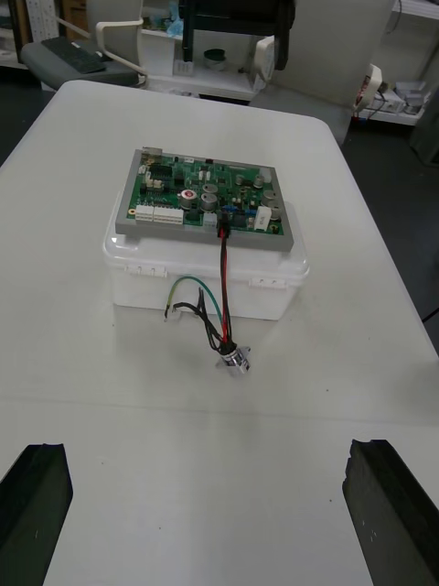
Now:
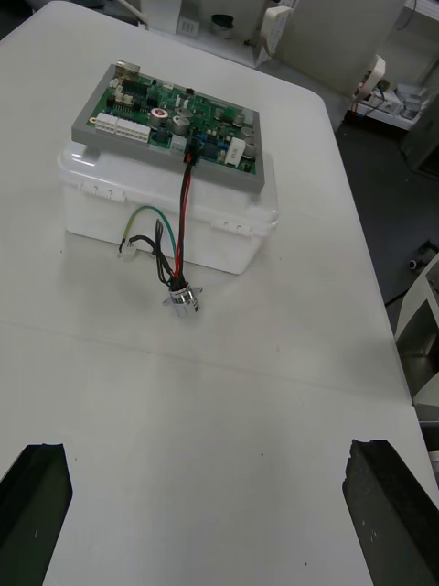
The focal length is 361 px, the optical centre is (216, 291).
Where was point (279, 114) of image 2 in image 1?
[288, 148]
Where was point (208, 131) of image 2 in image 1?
[233, 199]
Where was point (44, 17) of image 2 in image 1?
[61, 100]
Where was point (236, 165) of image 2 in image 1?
[265, 229]
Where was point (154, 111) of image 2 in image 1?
[183, 193]
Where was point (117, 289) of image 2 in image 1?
[169, 354]
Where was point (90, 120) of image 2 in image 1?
[129, 212]
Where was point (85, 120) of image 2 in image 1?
[125, 213]
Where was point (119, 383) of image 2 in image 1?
[186, 447]
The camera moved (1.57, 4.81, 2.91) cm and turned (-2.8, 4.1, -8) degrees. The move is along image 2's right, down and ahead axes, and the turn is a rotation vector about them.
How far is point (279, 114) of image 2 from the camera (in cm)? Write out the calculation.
Same point in image 1: (288, 148)
Lens distortion: small
Without the rotation = (288, 148) rotated by (2.8, -4.1, 8) degrees = (283, 139)
Disparity in y = 139 - 114 = 25 px
Pixels from centre = 139 - 291 = -152 px
Depth = (focal length * move down - pixels from centre * move ahead) / disparity = (361 * 4.81 - (-152) * 2.91) / 25 = (1736.41 - (-442.32)) / 25 = 2178.73 / 25 = 87.1 cm
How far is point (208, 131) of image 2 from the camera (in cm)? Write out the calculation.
Same point in image 1: (233, 199)
Lens distortion: small
Without the rotation = (233, 199) rotated by (2.8, -4.1, 8) degrees = (221, 182)
Disparity in y = 182 - 131 = 51 px
Pixels from centre = 182 - 291 = -109 px
Depth = (focal length * move down - pixels from centre * move ahead) / disparity = (361 * 4.81 - (-109) * 2.91) / 51 = (1736.41 - (-317.19)) / 51 = 2053.6 / 51 = 40.3 cm
